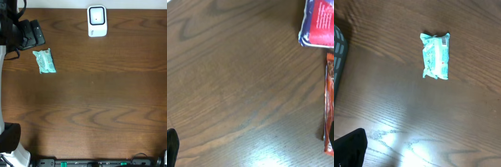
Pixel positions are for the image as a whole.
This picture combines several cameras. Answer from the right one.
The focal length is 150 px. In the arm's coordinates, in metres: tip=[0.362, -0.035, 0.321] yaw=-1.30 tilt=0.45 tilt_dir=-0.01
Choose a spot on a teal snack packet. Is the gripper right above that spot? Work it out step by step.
Teal snack packet: at (436, 55)
Where the gripper would land: (421, 91)
Gap right in the image ~ 0.037 m
Gap up in the image ~ 0.098 m
Image right, in the arm's axes = (cos(yaw), sin(yaw)) = (cos(-1.30), sin(-1.30)) = (0.267, -0.964)
Image up, in the arm's axes = (-sin(yaw), cos(yaw)) = (0.964, 0.267)
Move = gap right * image right + gap up * image up = 0.037 * (0.267, -0.964) + 0.098 * (0.964, 0.267) = (0.104, -0.010) m
Target = tip + move = (0.362, -0.035) + (0.104, -0.010) = (0.466, -0.045) m
Length of the move = sqrt(0.104**2 + (-0.010)**2) = 0.104 m
Lined up (within 0.02 m)? 0.104 >= 0.02, so no
